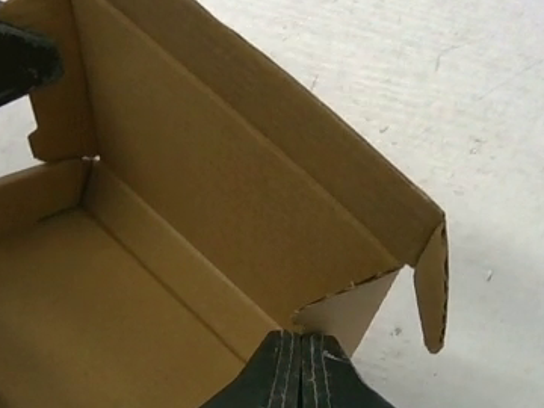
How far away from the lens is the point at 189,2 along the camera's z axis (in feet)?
0.45

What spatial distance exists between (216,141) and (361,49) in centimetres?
12.3

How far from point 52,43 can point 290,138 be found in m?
0.08

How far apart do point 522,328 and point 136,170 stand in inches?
5.68

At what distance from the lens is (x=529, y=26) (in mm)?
255

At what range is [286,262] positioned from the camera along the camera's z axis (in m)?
0.16

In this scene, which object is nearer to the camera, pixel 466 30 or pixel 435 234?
pixel 435 234

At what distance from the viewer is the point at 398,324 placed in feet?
0.69

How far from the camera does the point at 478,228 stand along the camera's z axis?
220 millimetres

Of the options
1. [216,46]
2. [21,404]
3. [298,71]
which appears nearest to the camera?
[216,46]

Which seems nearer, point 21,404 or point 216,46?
point 216,46

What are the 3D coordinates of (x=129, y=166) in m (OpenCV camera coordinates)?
(-0.048, -0.012, 0.203)

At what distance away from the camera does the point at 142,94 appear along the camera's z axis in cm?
17.2

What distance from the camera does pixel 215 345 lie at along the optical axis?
19.9 centimetres

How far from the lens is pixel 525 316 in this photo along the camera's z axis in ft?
0.67

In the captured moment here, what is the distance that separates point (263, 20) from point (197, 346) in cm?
14.8

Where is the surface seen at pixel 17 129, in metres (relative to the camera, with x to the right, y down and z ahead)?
(-0.107, -0.031, 0.258)

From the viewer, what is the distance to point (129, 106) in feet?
0.59

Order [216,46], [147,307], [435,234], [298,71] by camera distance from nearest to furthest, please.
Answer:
[435,234]
[216,46]
[147,307]
[298,71]

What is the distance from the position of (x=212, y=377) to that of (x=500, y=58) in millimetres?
175

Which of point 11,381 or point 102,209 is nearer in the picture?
point 11,381

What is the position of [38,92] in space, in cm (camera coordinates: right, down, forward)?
(-7.1, -3.3, 18.6)
